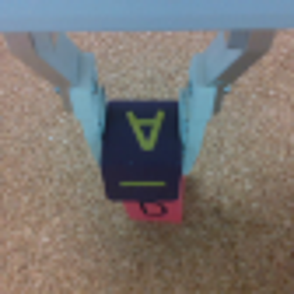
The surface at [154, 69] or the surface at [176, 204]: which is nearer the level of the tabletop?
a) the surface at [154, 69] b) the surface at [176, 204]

a

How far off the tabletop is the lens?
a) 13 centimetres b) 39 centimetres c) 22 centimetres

c

